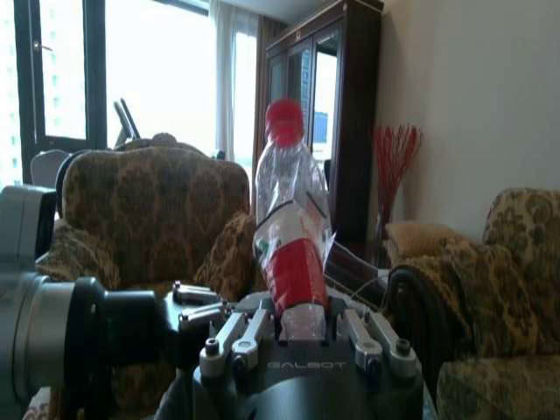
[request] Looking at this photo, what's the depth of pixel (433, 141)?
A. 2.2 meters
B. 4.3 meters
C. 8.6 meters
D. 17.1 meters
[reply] A. 2.2 meters
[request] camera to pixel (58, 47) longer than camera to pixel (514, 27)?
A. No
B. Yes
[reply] B. Yes
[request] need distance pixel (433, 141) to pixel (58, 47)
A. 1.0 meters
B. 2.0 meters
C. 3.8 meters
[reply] C. 3.8 meters
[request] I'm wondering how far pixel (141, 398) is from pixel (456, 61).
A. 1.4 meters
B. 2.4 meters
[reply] B. 2.4 meters
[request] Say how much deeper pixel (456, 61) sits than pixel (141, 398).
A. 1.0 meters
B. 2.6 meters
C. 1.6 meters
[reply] A. 1.0 meters
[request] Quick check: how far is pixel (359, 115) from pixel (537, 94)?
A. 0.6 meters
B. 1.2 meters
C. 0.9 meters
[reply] B. 1.2 meters
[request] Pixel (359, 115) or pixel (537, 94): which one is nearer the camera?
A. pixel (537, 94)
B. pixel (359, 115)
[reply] A. pixel (537, 94)
